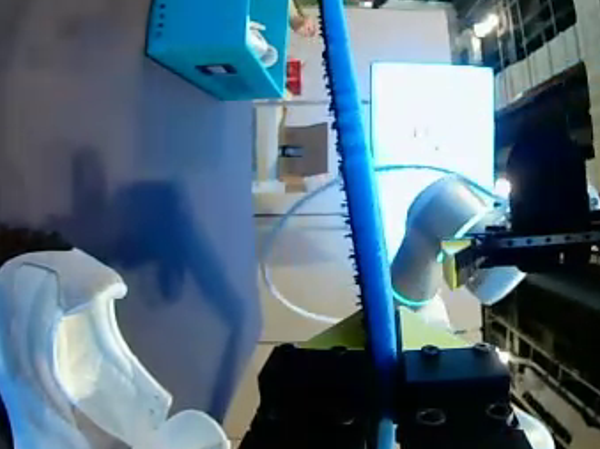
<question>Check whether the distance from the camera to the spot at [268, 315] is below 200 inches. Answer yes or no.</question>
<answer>Yes</answer>
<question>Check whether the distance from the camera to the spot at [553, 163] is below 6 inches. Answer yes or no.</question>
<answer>No</answer>
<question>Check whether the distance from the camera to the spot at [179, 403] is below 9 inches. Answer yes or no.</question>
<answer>No</answer>
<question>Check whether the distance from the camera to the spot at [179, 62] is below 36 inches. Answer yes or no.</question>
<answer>Yes</answer>
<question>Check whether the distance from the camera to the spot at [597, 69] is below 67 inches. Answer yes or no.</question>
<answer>No</answer>
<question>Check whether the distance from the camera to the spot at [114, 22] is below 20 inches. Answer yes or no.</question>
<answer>Yes</answer>
